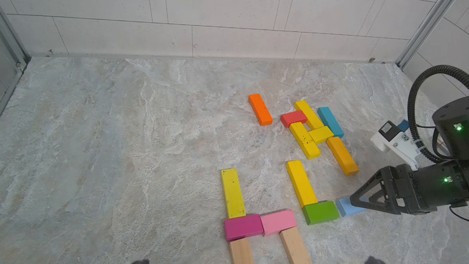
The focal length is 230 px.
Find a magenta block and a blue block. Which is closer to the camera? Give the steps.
Magenta block: pixel (241, 227), depth ~ 35.9 cm
Blue block: pixel (325, 114), depth ~ 56.5 cm
Depths: 35.9 < 56.5
Closer: magenta block
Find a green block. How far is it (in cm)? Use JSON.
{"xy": [323, 211], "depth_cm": 40.1}
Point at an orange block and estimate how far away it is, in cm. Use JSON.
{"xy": [264, 118], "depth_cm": 51.3}
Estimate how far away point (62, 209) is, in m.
0.333
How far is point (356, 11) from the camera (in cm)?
67.0
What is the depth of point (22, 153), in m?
0.371
